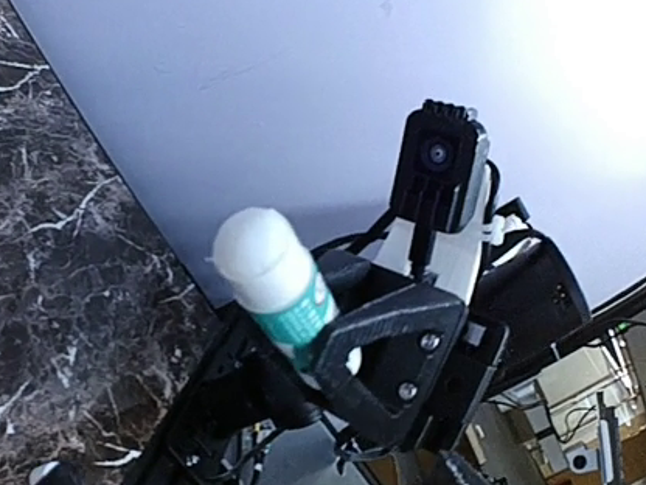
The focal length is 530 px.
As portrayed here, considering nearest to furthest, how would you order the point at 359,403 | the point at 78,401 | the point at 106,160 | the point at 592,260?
1. the point at 359,403
2. the point at 78,401
3. the point at 106,160
4. the point at 592,260

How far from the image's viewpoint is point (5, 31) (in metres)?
0.537

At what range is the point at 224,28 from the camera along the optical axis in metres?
0.637

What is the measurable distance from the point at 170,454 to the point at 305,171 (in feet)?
1.265

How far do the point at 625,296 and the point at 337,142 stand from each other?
0.463 m

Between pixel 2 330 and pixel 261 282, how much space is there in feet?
1.108

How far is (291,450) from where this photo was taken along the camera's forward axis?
2.216 ft

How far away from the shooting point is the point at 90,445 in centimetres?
39.1

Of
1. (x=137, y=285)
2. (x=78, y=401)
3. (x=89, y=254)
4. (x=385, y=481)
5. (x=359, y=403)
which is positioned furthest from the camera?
(x=385, y=481)

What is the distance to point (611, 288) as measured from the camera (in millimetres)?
691

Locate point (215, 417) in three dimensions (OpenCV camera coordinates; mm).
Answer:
(-108, 183, 529)

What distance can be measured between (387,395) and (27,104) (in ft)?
1.723

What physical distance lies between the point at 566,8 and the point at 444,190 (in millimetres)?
519

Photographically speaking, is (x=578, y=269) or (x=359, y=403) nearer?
(x=359, y=403)

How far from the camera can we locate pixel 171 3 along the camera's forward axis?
63.2cm

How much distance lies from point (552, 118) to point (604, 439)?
1.336 feet

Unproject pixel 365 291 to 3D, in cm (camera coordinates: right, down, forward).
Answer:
(1.7, 1.9, 21.1)

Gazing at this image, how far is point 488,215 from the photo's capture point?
22.8cm

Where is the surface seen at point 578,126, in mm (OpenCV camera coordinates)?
(334, -141, 627)

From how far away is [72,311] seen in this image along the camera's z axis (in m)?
0.450

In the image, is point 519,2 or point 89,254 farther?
point 519,2

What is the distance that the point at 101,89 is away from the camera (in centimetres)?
67.6

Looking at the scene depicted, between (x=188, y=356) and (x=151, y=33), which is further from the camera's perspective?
(x=151, y=33)
